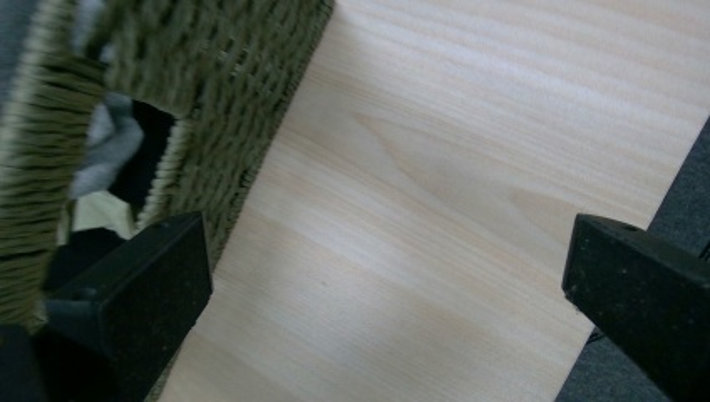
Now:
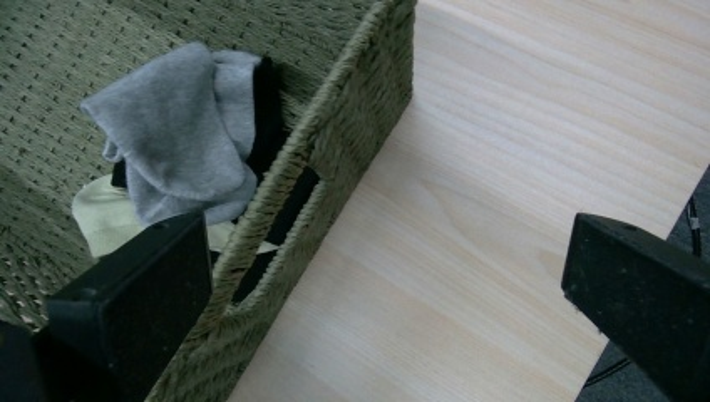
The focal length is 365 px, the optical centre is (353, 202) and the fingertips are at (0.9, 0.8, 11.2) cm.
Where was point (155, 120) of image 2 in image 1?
out of view
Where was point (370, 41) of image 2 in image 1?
out of view
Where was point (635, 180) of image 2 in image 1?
[641, 79]
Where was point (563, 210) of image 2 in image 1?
[541, 132]
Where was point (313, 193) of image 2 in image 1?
[172, 139]
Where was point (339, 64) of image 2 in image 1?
out of view
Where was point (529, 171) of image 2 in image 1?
[493, 86]
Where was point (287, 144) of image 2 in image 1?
[25, 52]
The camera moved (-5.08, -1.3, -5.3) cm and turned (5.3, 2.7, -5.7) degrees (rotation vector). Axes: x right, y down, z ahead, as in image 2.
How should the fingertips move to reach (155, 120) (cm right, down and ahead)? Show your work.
Same point in image 1: out of view, so can't triangulate
Depth by eye ≈ 18.7 cm
Right of the camera = (x − centre x) × depth ÷ focal length = (155 − 353) × 18.7 ÷ 365 = -10.1 cm
Down from the camera = (y − centre y) × depth ÷ focal length = (120 − 202) × 18.7 ÷ 365 = -4.2 cm
From the fingertips = (right, down, depth) − fingertips = (-10.1, -4.2, 18.7) − (0.9, 0.8, 11.2) = (-11.0, -5.0, 7.5) cm
Would closing now pinch that exact spot? no
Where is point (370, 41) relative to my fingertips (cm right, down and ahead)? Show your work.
Same point in image 1: out of view, so can't triangulate
Depth by eye ≈ 14.1 cm
Right of the camera = (x − centre x) × depth ÷ focal length = (370 − 353) × 14.1 ÷ 365 = 0.7 cm
Down from the camera = (y − centre y) × depth ÷ focal length = (41 − 202) × 14.1 ÷ 365 = -6.2 cm
From the fingertips = (right, down, depth) − fingertips = (0.7, -6.2, 14.1) − (0.9, 0.8, 11.2) = (-0.2, -7.0, 2.9) cm
Would closing now pinch that exact spot? no
